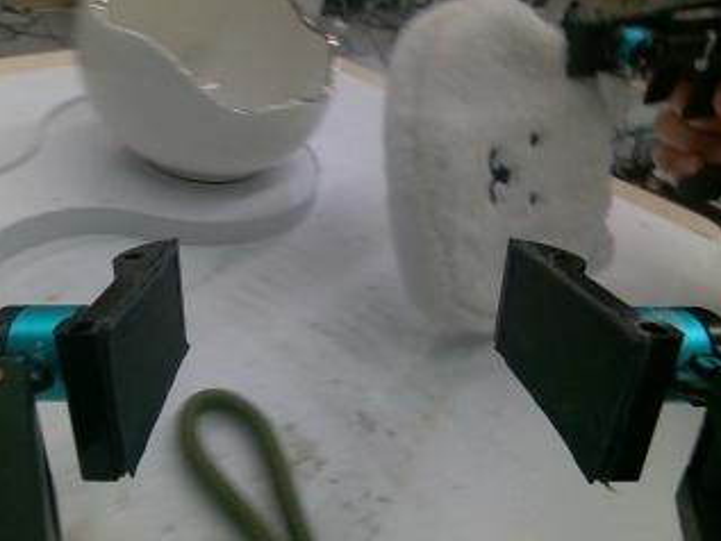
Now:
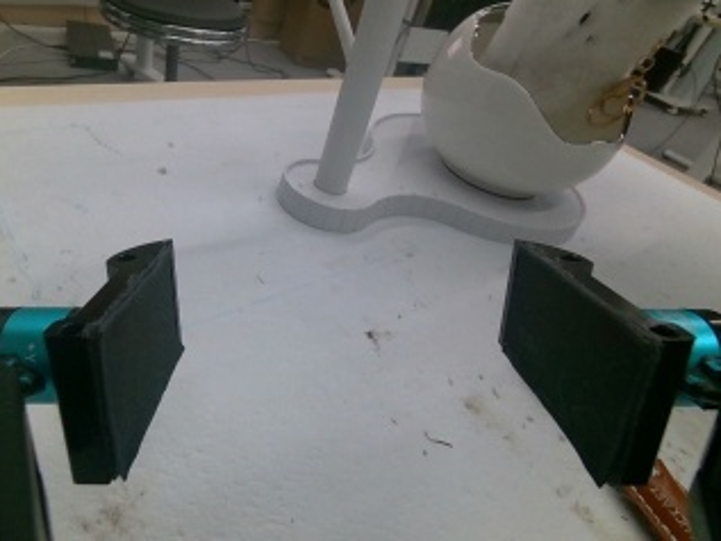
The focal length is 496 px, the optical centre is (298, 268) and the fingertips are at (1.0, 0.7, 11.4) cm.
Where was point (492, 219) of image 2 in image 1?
[183, 219]
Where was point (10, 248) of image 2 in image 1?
out of view
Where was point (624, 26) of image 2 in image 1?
out of view
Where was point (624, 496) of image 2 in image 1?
out of view
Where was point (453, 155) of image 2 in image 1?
[138, 144]
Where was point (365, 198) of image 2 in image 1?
out of view
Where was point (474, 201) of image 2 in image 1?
[168, 198]
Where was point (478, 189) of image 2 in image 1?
[183, 180]
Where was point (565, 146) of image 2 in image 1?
[251, 115]
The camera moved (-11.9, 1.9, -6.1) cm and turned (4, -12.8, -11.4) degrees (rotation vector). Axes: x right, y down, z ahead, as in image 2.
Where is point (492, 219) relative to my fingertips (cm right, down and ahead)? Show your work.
In image 1: (183, 219)
Lens distortion: small
With the camera's turn undone = (183, 219) rotated by (-4, 12.8, 11.4) degrees = (304, 244)
Parallax in x = 304 - 492 = -188 px
Pixels from centre = 304 - 298 = 6 px
Depth = (focal length * move right - pixels from centre * move ahead) / parallax = (496 * (-11.9) - 6 * (-6.1)) / (-188) = (-5902.4 - (-36.6)) / (-188) = -5865.8 / (-188) = 31.2 cm
Right of the camera = (x - centre x) * depth / focal length = (492 - 298) * 31.2 / 496 = 12.2 cm
Down from the camera = (y - centre y) * depth / focal length = (219 - 268) * 31.2 / 496 = -3.1 cm
From the fingertips = (right, down, depth) - fingertips = (12.2, -3.1, 31.2) - (1.0, 0.7, 11.4) = (11.2, -3.8, 19.8) cm
Between the fingers? no
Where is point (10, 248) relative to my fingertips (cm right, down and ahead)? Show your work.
In image 1: out of view, so can't triangulate
Estimated depth: about 21.1 cm
Right of the camera: about -12.4 cm
Down from the camera: about -0.8 cm
From the fingertips = (right, down, depth) - fingertips = (-12.4, -0.8, 21.1) - (1.0, 0.7, 11.4) = (-13.4, -1.5, 9.7) cm
Between the fingers? no
